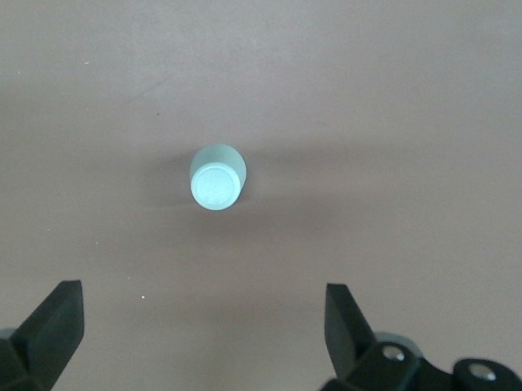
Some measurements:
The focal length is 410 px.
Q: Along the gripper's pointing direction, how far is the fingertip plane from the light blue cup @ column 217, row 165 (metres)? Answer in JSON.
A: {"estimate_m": 0.304}
